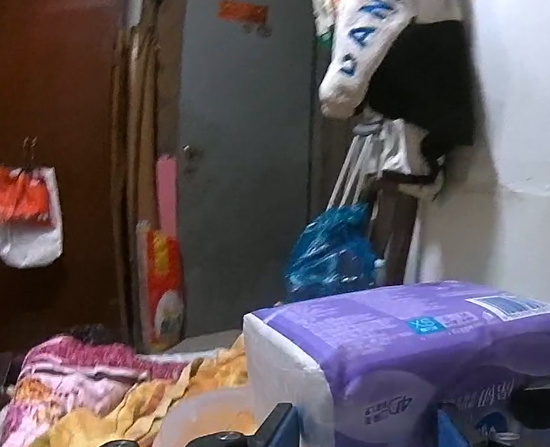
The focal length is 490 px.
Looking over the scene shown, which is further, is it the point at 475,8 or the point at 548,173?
the point at 475,8

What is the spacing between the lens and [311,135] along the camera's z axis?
277.6cm

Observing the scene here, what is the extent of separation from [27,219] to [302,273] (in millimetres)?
1336

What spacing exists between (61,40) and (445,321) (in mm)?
2343

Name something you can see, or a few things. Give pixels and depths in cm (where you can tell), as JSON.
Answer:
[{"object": "yellow-pink blanket", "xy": [105, 388], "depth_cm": 101.8}, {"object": "white-and-black jacket", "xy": [399, 35], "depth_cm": 119.9}, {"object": "blue plastic bag", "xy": [330, 254], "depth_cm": 163.7}, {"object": "pale plastic tub", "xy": [200, 421]}, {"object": "dark red wardrobe", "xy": [40, 100], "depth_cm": 204.8}, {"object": "grey door", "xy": [242, 153], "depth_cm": 265.6}]

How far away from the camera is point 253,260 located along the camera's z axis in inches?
108.00

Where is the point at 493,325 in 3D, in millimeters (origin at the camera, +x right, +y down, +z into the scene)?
(78, 35, 160)

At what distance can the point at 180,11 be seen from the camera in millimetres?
2476

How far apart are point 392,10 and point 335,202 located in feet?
3.215

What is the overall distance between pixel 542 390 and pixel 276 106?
262.9 cm

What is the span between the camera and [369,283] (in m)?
1.589

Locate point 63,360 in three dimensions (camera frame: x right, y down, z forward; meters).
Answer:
(-0.528, 0.307, 1.081)

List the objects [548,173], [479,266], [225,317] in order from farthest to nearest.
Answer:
1. [225,317]
2. [479,266]
3. [548,173]

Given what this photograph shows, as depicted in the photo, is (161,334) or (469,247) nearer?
(469,247)

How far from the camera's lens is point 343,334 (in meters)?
0.157

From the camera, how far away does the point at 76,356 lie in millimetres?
1109

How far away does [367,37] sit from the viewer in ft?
3.716

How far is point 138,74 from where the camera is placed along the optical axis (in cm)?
250.3
